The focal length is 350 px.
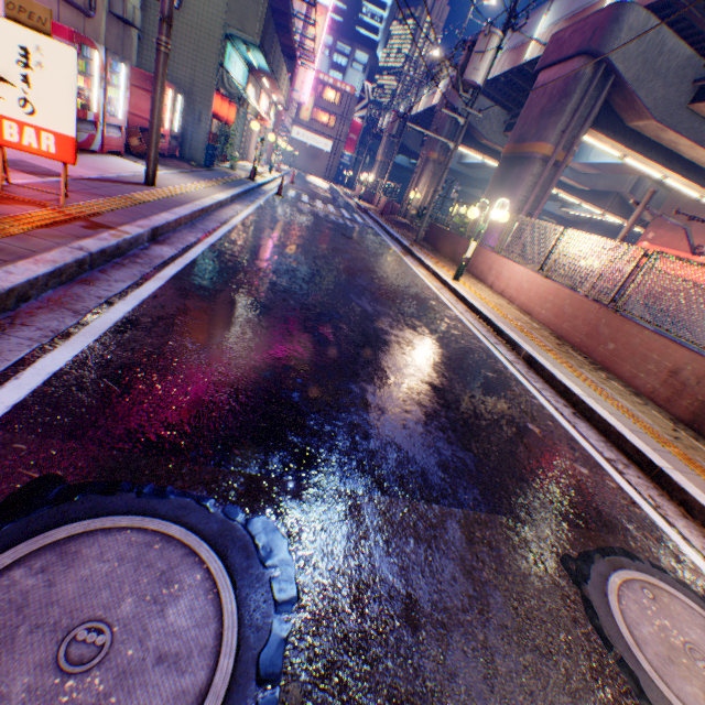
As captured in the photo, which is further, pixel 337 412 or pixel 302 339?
pixel 302 339

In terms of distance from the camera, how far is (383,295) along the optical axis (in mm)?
6914

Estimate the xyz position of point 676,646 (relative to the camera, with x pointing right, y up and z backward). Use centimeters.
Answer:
(196, -177, -213)

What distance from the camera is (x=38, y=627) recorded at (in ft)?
4.11

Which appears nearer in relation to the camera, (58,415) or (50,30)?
(58,415)

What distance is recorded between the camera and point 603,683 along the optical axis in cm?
178

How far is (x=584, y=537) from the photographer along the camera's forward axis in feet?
8.89

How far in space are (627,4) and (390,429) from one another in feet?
54.6

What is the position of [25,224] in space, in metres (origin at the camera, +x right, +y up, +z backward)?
(-3.30, 1.30, -3.56)

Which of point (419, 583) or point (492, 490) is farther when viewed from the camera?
point (492, 490)

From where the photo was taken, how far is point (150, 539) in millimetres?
1630

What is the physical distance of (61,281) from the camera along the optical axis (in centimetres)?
315

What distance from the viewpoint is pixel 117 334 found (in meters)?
2.88

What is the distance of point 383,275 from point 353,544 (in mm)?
7242

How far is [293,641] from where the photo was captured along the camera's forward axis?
148 centimetres

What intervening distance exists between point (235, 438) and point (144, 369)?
36.8 inches

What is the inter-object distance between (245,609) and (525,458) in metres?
2.87

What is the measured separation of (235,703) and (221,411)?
160 centimetres

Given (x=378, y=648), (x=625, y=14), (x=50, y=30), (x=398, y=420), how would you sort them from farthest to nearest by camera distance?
(x=625, y=14)
(x=50, y=30)
(x=398, y=420)
(x=378, y=648)

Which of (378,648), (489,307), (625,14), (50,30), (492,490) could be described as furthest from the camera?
(625,14)

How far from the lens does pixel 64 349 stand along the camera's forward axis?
2.51 meters

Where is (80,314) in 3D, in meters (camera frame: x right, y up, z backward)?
(-2.26, 0.32, -2.93)

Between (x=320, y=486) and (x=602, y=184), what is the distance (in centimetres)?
3470
